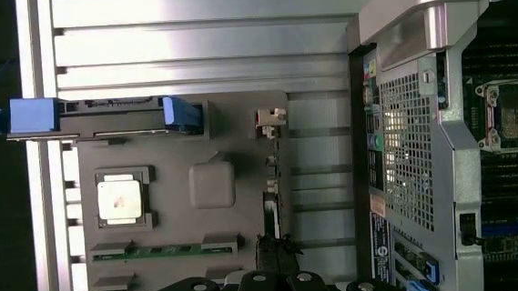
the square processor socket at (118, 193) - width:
4.2 cm.
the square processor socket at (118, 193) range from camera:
35.5 cm.
